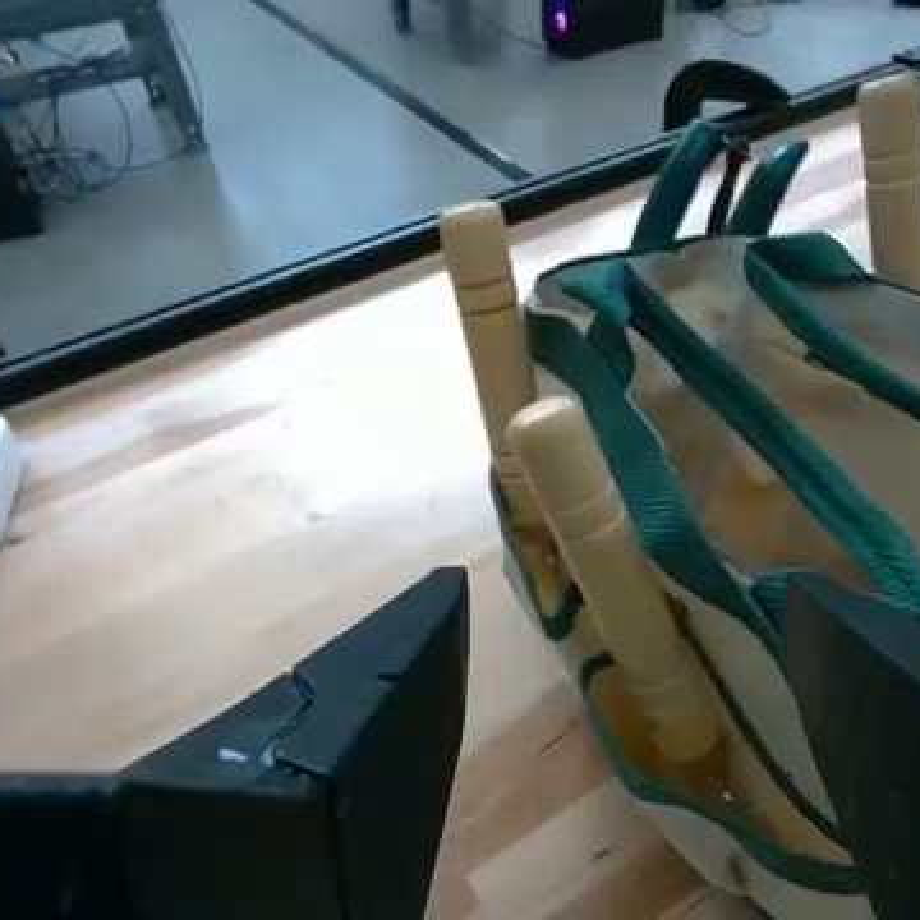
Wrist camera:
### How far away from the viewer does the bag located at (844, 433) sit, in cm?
21.9 cm.

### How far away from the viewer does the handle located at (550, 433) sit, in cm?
17.0 cm.

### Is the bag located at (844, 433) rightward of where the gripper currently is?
Yes.

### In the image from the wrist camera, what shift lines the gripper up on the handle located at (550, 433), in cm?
0.9 cm to the left, then 0.4 cm up.

